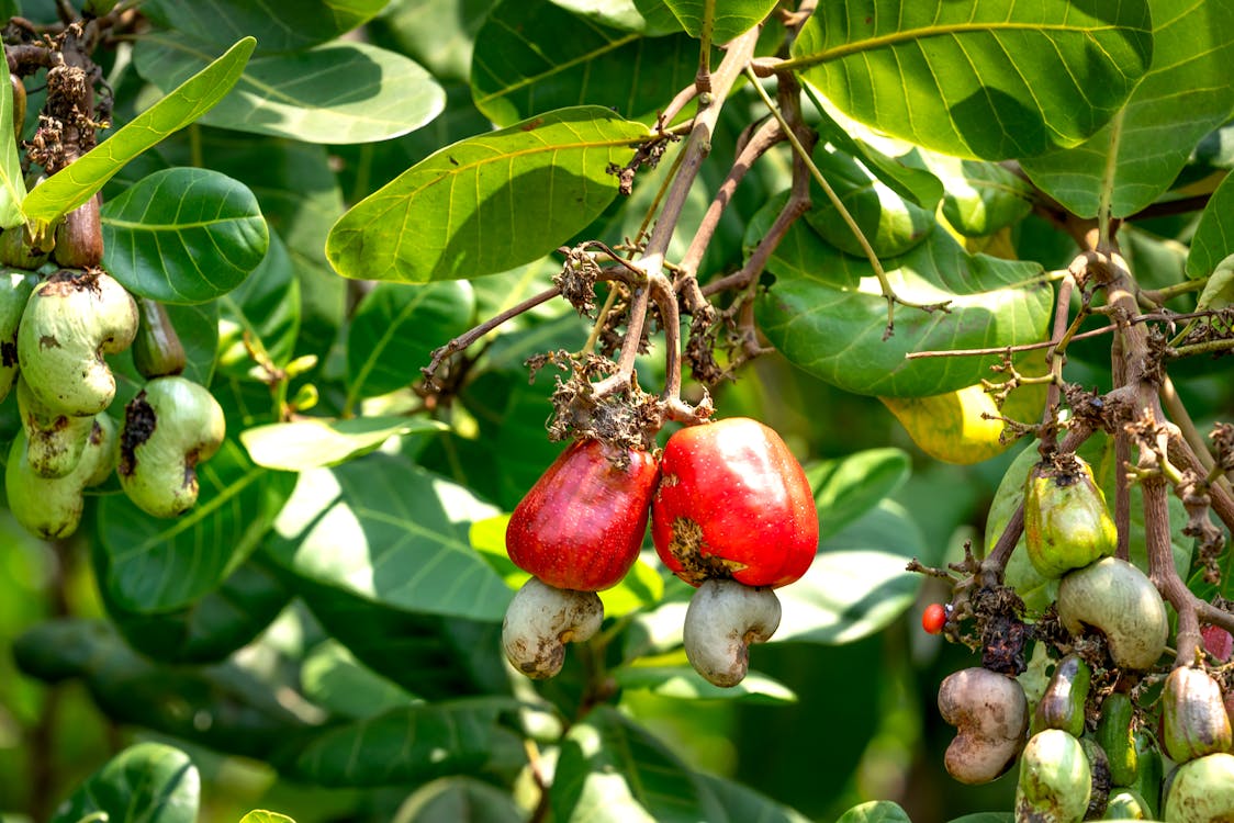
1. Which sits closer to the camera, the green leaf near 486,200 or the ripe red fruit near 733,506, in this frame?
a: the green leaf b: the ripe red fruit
b
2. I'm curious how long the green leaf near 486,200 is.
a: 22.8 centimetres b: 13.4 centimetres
b
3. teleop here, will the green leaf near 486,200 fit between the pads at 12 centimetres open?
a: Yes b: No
a
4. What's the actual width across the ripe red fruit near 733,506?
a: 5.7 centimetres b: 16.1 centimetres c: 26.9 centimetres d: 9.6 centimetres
a
